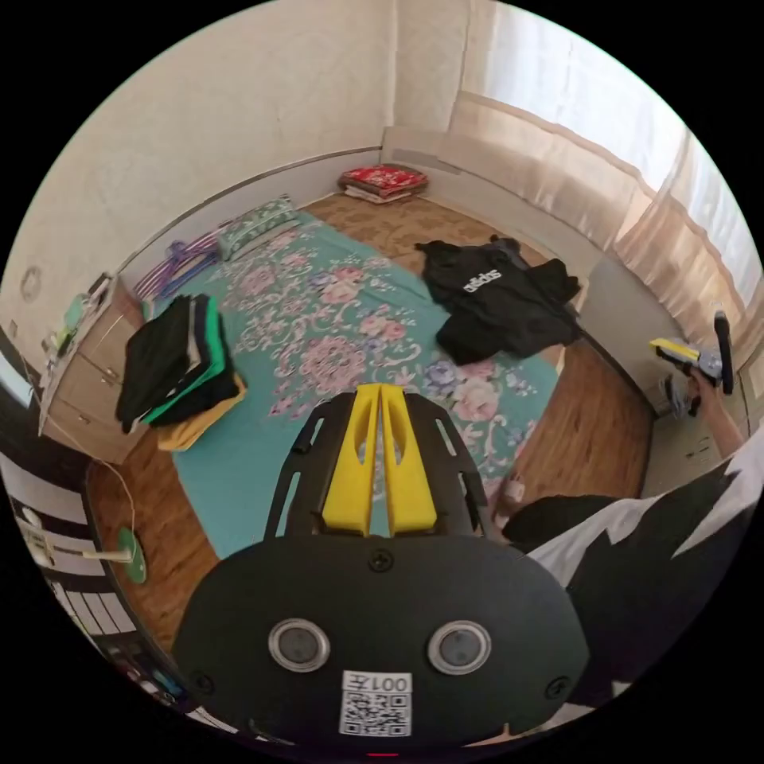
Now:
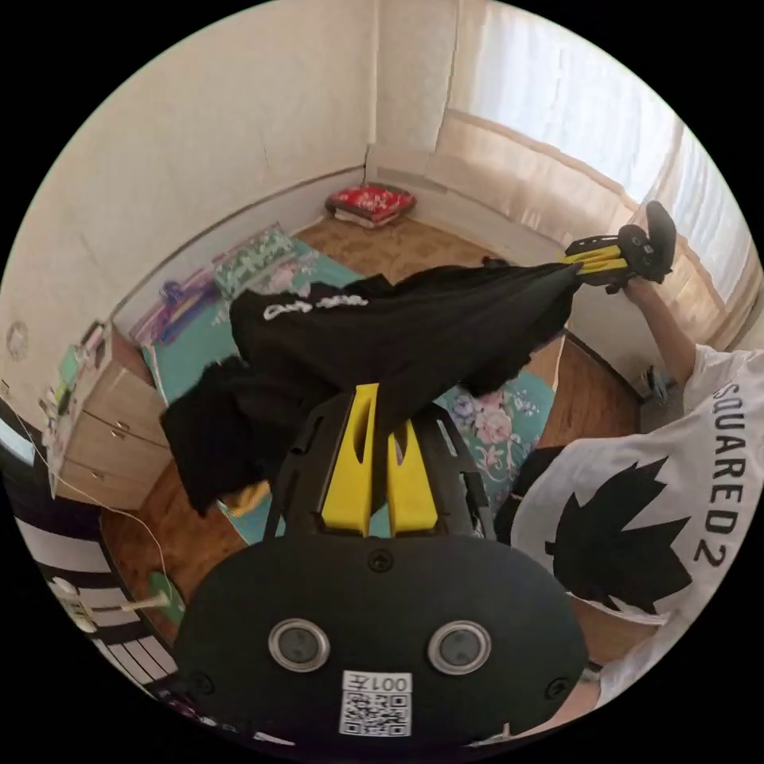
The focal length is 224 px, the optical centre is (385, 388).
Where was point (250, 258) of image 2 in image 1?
[253, 222]
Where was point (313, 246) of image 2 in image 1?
[317, 216]
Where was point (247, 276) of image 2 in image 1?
[248, 239]
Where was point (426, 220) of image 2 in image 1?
[438, 200]
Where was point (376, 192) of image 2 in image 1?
[388, 170]
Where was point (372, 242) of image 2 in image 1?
[375, 214]
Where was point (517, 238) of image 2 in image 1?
[532, 221]
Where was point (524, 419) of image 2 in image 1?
[515, 398]
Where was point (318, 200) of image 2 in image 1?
[331, 177]
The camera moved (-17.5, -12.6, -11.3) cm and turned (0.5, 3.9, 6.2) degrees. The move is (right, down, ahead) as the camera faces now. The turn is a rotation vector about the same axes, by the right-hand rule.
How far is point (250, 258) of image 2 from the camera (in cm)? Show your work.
Match in image 1: (253, 222)
Lens distortion: too large to triangulate
Depth by eye: about 104.2 cm
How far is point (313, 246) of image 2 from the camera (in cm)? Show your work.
Match in image 1: (317, 216)
Lens distortion: too large to triangulate
Depth by eye: about 132.2 cm
